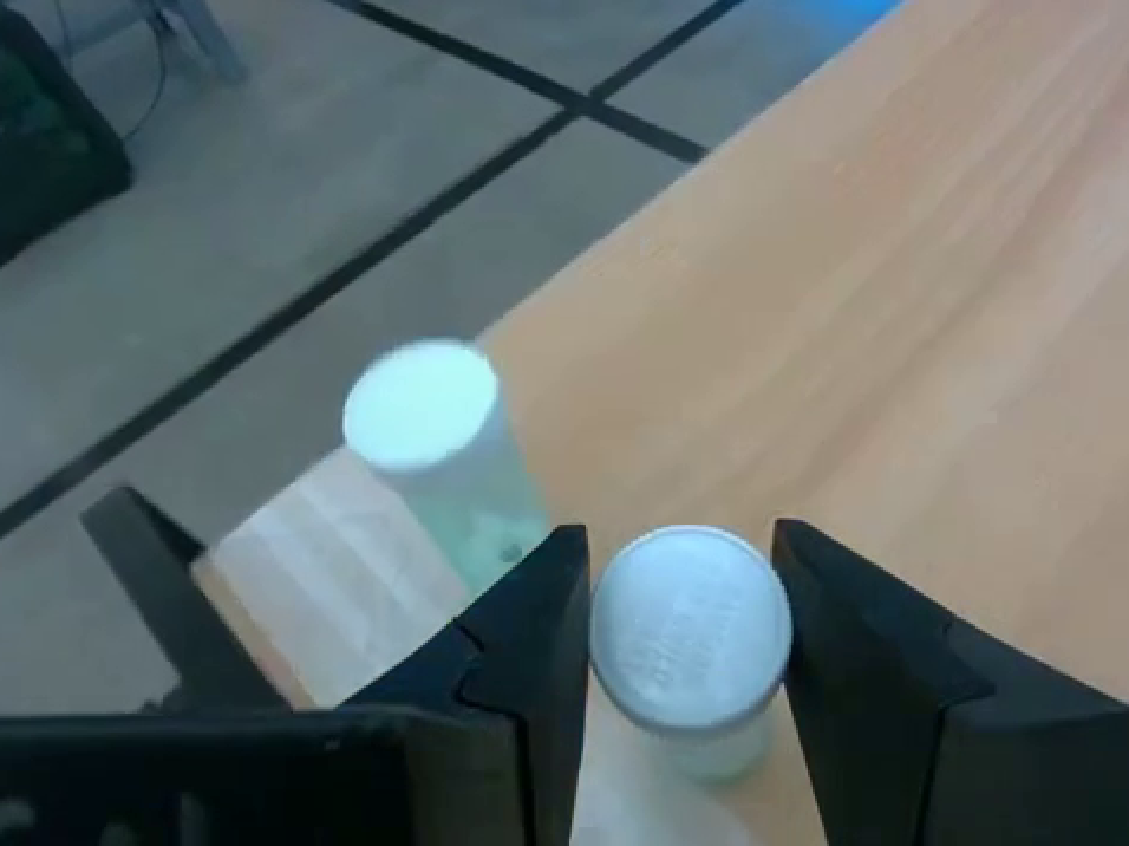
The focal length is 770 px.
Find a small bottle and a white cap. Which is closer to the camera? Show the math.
Small bottle: at (426, 428), depth ≈ 11.9 cm
White cap: at (688, 601), depth ≈ 9.2 cm
Comparison: 9.2 < 11.9
Answer: white cap
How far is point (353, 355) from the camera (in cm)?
154.8
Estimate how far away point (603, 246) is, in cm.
22.4
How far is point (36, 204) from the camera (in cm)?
202.5
